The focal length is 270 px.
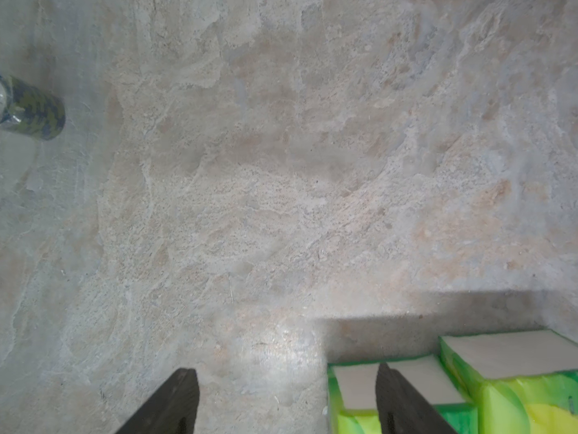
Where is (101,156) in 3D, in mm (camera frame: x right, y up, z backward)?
(-165, 49, -241)

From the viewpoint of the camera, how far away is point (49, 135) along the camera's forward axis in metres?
0.24

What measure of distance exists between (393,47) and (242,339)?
0.875ft

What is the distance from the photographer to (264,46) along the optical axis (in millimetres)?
231

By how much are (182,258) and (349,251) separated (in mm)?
147

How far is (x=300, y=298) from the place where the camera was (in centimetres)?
24.1

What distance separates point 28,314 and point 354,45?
366 millimetres

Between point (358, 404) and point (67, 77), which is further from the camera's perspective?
point (67, 77)

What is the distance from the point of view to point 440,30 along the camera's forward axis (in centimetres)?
22.5

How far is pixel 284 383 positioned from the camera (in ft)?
0.80

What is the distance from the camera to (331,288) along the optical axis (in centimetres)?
24.0

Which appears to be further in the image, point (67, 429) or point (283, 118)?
point (67, 429)

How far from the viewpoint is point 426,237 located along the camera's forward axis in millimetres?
234

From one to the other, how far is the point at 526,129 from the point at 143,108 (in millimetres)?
322

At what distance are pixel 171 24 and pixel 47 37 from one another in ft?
0.36

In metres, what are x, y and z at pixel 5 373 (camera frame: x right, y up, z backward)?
(-0.268, -0.138, -0.255)

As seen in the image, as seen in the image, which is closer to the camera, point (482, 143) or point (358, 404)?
point (358, 404)

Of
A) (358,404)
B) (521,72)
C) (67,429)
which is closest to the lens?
(358,404)

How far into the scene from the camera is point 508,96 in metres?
0.23

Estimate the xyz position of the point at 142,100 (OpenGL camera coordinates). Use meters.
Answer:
(-0.126, 0.093, -0.237)

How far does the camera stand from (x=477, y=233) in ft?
0.76

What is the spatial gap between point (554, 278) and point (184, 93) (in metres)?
0.35

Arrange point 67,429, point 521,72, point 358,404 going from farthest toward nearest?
point 67,429 > point 521,72 > point 358,404
